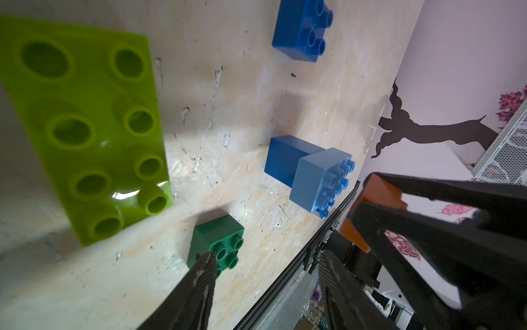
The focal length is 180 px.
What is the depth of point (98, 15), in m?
0.06
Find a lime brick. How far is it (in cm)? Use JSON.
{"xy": [75, 73], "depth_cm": 4.7}
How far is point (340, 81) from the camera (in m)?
0.23
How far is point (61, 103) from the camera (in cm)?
4.7
